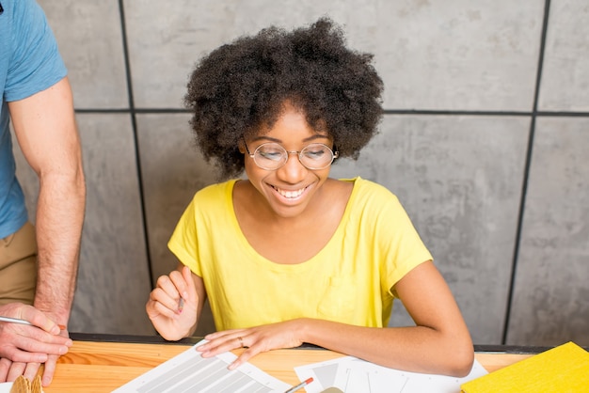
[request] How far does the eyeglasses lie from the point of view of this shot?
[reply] 1.26 metres.
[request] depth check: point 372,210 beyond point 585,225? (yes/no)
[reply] No.
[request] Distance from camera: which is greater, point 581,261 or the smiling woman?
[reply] Point 581,261.
